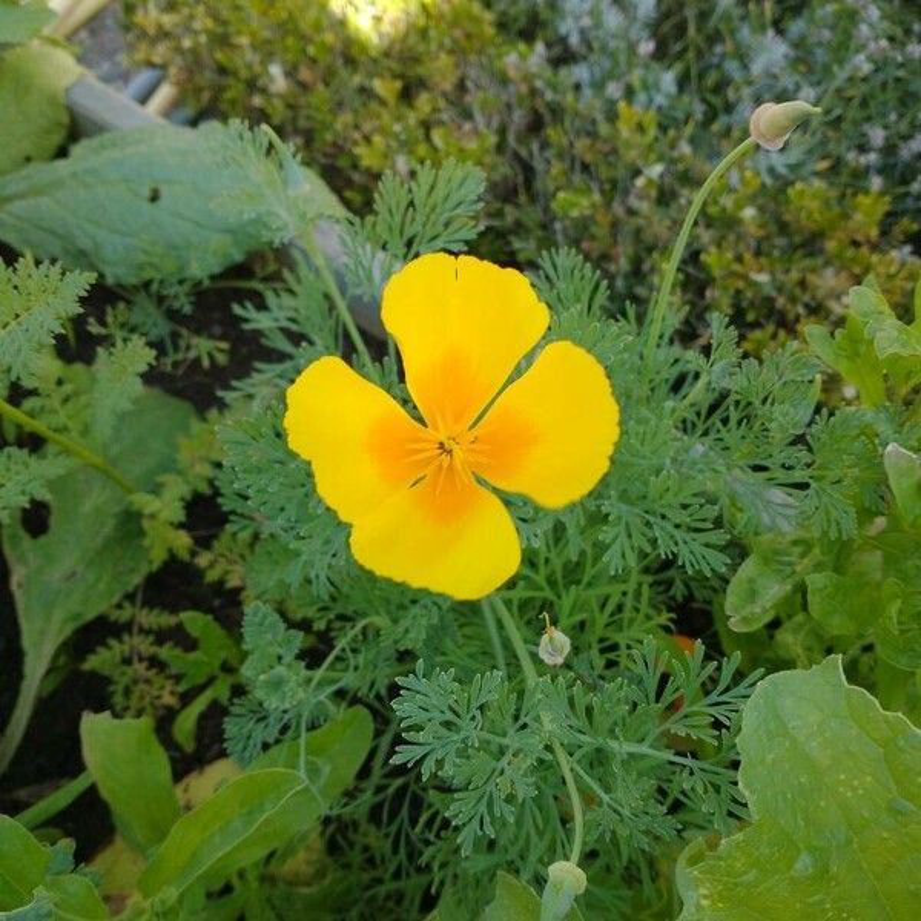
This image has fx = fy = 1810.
Along the viewing direction, how far away is the wooden plank?
Measured from the camera, the wooden plank is 0.619 metres away.
is the green flower stem at 547,726 further away than 0.3 metres from cam
Return a boolean.
true
How much greater is the camera distance to the surface at 541,19 than to the broad green leaf at 234,831?
Measured from the camera, the surface at 541,19 sits behind the broad green leaf at 234,831 by 0.206 metres.
How much distance separates the camera from the surface at 511,146?
Measured from the camera, the surface at 511,146 is 0.586 metres away.
Estimate how far from the lens the yellow poppy flower is.
Looking through the camera, the yellow poppy flower is about 0.368 metres away.
How far away does the surface at 763,548 sit from the point where this was shot?
As far as I can tell, the surface at 763,548 is 0.430 metres from the camera.
Find out if the surface at 900,195 is farther than 0.9 metres from the camera
Return a boolean.
false
Checking: how far is the wooden plank at 129,114 from the broad green leaf at 234,831?
The distance of the wooden plank at 129,114 from the broad green leaf at 234,831 is about 0.296 metres.
